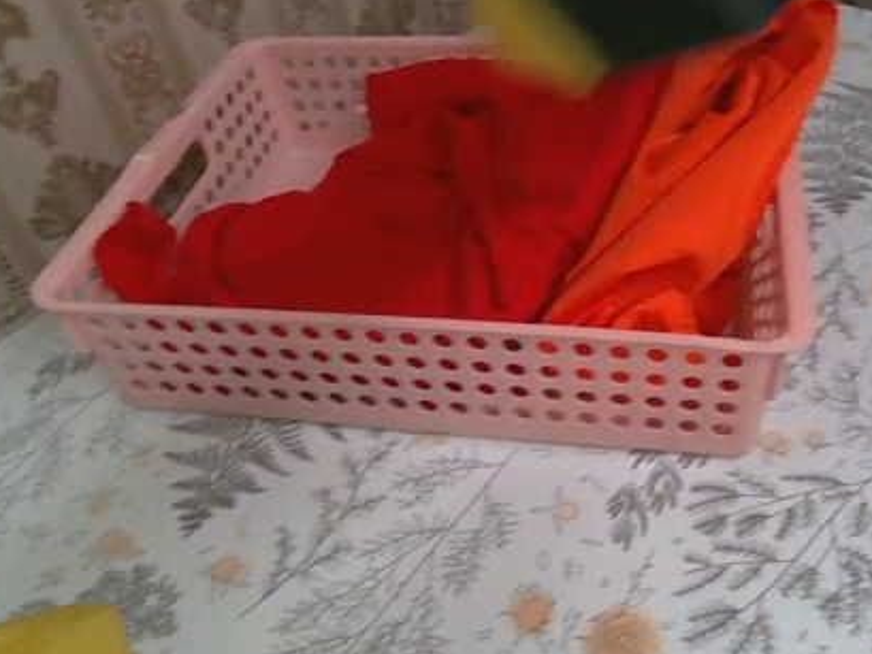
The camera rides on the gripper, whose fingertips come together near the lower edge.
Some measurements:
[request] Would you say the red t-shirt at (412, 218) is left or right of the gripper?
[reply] Left
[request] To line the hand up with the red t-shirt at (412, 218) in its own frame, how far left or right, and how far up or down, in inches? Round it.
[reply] Left 3 in / down 3 in
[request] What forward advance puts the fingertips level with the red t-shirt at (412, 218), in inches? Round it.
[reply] 15 in
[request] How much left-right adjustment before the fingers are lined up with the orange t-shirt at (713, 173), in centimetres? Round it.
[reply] Right 8 cm
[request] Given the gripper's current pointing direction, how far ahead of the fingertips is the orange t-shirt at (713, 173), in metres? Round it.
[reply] 0.29 m
